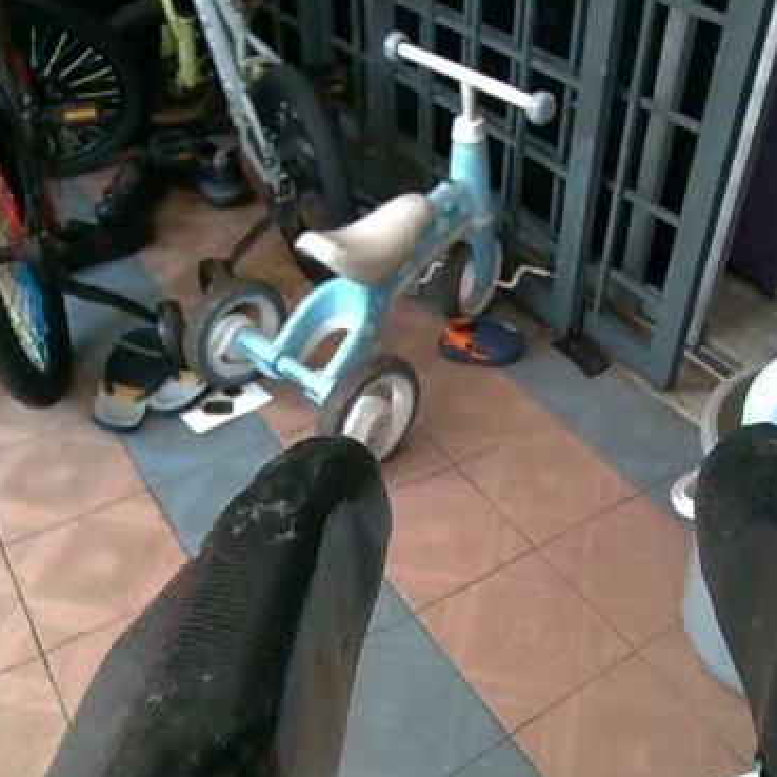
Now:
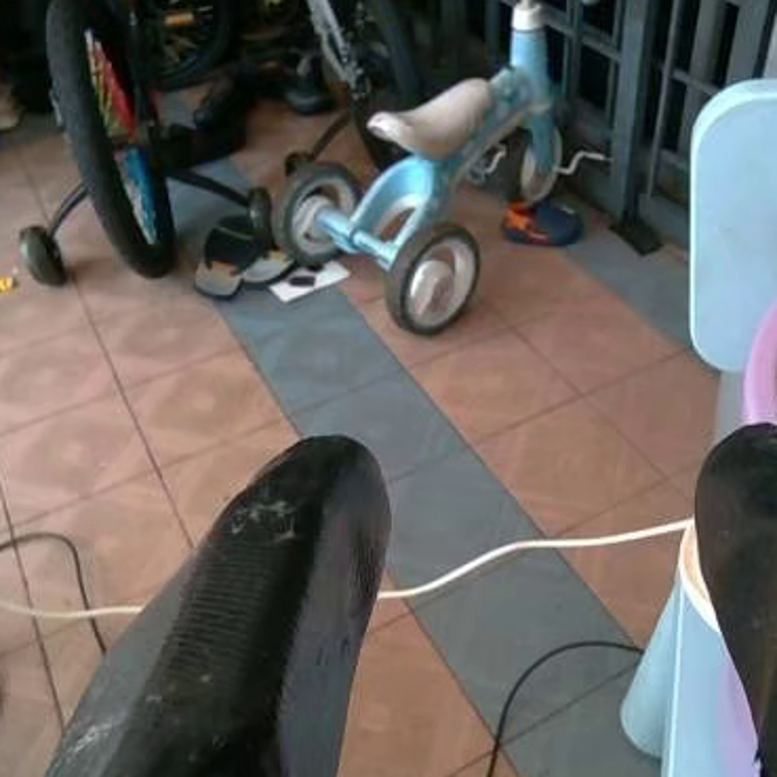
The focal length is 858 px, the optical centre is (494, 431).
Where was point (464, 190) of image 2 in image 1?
[398, 306]
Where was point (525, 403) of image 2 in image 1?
[474, 558]
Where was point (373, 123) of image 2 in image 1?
[302, 243]
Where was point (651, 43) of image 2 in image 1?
[601, 161]
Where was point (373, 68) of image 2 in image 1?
[298, 169]
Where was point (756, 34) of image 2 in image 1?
[718, 163]
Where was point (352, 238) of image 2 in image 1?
[276, 365]
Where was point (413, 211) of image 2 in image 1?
[345, 335]
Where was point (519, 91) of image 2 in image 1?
[459, 205]
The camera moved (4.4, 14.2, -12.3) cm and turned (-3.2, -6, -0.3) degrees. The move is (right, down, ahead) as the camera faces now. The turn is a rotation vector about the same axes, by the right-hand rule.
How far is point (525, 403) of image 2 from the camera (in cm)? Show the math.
Match in image 1: (474, 558)
Lens distortion: small
With the camera's turn undone = (474, 558) rotated by (3.2, 6, 0.3) degrees = (563, 510)
Disparity in y = 510 - 403 = 107 px
Pixels from centre = 510 - 431 = 79 px
Depth = (focal length · move down - pixels from centre · move ahead) / disparity = (858 · 14.2 - 79 · (-12.3)) / 107 = (12183.6 - (-971.7)) / 107 = 13155.3 / 107 = 122.9 cm
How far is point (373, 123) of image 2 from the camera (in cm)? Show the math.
Match in image 1: (302, 243)
Lens distortion: small
With the camera's turn undone = (302, 243) rotated by (3.2, 6, 0.3) degrees = (394, 195)
Disparity in y = 195 - 123 = 72 px
Pixels from centre = 195 - 431 = -236 px
Depth = (focal length · move down - pixels from centre · move ahead) / disparity = (858 · 14.2 - (-236) · (-12.3)) / 72 = (12183.6 - 2902.8) / 72 = 9280.8 / 72 = 128.9 cm
